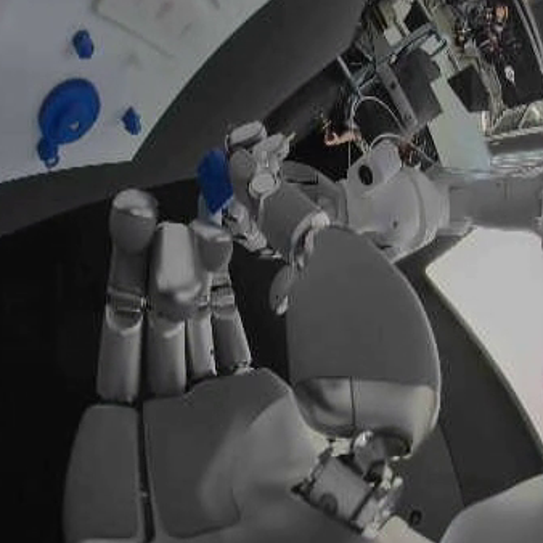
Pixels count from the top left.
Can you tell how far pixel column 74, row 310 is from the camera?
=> 16.2 inches.
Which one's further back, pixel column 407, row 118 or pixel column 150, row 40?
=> Pixel column 407, row 118.
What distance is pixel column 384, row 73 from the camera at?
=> 39.5 inches.
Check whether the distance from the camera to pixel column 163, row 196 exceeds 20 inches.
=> Yes.
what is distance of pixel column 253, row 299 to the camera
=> 51.3 inches.
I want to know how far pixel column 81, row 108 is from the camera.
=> 4.7 inches.
